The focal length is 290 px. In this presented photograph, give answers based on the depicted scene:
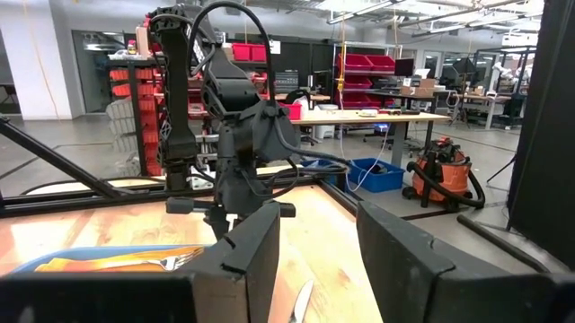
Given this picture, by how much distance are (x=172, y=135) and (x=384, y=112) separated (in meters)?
2.548

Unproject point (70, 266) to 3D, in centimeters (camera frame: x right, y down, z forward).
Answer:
(-32.1, 15.3, 42.2)

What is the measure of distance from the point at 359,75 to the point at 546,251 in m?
3.531

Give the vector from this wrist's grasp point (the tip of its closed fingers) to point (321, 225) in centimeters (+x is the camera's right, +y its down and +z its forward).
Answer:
(5.6, 10.9, 48.2)

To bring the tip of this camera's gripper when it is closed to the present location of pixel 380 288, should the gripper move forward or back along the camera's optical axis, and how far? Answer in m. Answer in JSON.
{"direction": "back", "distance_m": 0.025}

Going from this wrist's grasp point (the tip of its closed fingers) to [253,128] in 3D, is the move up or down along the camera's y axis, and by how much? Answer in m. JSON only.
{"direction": "up", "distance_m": 0.060}

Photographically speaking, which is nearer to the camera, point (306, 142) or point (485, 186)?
point (485, 186)

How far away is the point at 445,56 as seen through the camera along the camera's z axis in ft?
18.046

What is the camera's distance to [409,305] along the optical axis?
6.8 cm

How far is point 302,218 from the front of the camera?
0.620 meters

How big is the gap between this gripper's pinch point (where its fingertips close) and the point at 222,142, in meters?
0.327

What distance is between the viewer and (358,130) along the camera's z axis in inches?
200.76

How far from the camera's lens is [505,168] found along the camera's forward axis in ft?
10.934

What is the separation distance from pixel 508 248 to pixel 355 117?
148.4 centimetres

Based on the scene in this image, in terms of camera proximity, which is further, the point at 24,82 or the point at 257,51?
the point at 24,82

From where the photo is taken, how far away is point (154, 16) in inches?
20.34

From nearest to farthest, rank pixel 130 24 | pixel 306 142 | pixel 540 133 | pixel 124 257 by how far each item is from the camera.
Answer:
1. pixel 124 257
2. pixel 540 133
3. pixel 306 142
4. pixel 130 24

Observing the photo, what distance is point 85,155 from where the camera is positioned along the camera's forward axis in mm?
3650

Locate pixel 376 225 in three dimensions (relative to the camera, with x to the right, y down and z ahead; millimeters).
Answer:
(26, 18, 85)

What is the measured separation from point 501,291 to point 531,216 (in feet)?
8.891

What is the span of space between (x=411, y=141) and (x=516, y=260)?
2790 mm

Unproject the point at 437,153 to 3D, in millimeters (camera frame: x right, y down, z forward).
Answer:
(1289, -79, 2509)

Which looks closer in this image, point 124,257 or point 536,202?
point 124,257

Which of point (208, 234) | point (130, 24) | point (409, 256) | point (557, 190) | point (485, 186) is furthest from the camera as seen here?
point (130, 24)

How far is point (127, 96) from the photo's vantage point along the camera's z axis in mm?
2547

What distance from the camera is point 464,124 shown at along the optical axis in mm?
5938

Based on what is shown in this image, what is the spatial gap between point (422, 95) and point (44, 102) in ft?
19.393
